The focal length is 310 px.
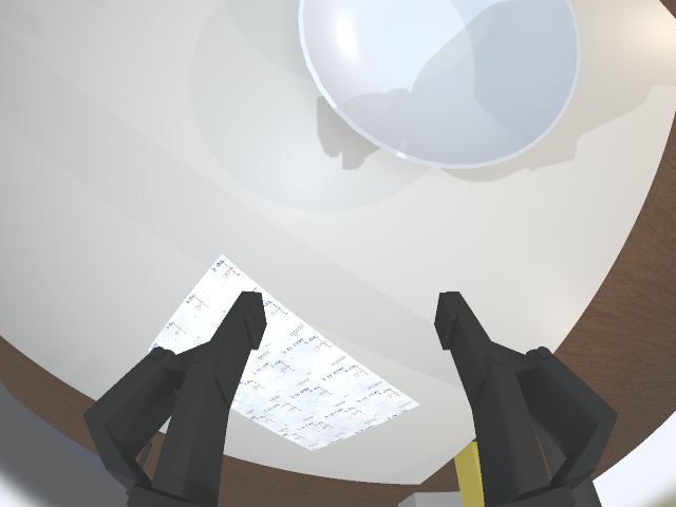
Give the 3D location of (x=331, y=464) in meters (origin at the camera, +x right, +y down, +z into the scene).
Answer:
(-0.016, 0.368, 0.454)

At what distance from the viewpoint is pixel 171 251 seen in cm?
27.0

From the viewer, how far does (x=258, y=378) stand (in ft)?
1.13

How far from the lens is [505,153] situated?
17.4cm

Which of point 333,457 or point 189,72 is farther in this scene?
point 333,457

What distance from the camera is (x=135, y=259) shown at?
277 mm

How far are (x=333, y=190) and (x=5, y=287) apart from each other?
0.65 meters

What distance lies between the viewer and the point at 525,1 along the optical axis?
13.7cm

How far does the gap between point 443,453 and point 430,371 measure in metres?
0.24

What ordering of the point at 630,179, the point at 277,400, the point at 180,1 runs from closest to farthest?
the point at 180,1 < the point at 630,179 < the point at 277,400

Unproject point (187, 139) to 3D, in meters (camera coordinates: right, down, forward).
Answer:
(-0.123, -0.092, 0.220)

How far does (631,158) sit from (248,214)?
1.191ft

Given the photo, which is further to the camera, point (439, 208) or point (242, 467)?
point (242, 467)

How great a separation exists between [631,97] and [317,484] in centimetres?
271.3

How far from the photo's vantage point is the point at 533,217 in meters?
0.23

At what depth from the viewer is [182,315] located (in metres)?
0.31

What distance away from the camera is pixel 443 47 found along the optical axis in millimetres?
173
